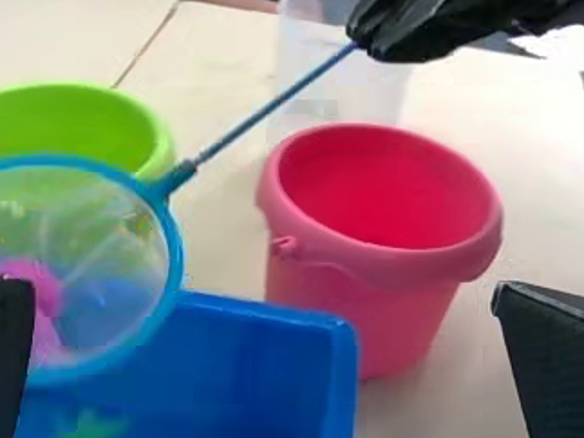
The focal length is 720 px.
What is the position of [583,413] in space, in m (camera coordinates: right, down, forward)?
(0.032, 0.021, 0.078)

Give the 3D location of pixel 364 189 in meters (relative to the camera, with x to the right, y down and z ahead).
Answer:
(0.037, -0.015, 0.380)

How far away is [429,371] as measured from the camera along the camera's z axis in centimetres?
36.0

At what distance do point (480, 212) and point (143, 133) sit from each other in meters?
0.164

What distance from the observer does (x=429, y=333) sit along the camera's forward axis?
34.2cm

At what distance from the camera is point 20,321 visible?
90mm

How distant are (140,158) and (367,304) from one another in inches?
5.21

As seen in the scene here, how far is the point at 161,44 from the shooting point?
26.69 inches

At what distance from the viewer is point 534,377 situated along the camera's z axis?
90mm

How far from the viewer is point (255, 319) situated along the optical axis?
0.858 feet

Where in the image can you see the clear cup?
(360, 96)

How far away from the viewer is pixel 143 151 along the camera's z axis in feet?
1.139

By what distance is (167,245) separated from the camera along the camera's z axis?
7.94 inches
